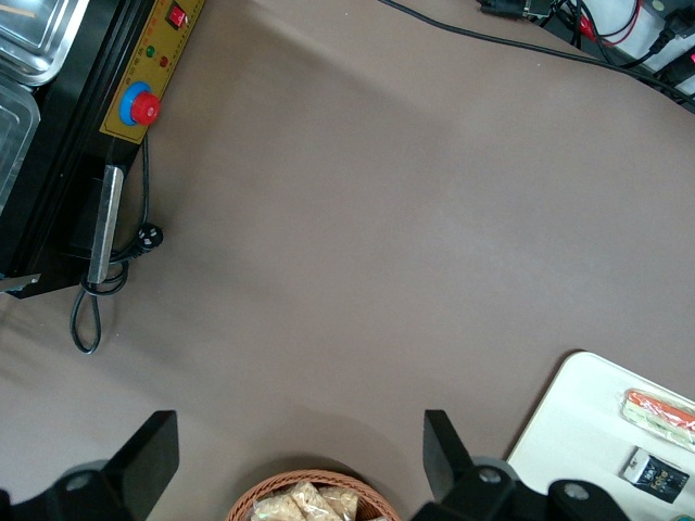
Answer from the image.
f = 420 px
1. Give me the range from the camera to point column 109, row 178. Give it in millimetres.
461
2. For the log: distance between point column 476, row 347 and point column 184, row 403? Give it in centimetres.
43.5
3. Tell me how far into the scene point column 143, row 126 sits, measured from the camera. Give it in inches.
20.6
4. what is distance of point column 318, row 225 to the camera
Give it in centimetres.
58.7
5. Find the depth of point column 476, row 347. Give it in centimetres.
60.3
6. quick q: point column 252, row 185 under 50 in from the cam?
Yes.
